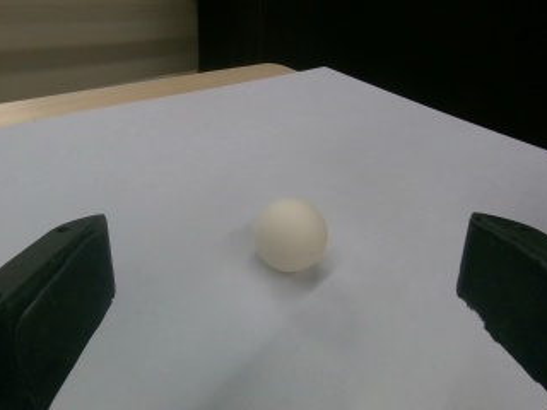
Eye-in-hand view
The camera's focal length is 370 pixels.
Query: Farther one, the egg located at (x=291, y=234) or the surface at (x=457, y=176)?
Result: surface at (x=457, y=176)
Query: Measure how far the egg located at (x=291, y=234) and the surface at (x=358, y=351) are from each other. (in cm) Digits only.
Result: 6.2
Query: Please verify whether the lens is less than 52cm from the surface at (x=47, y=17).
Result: no
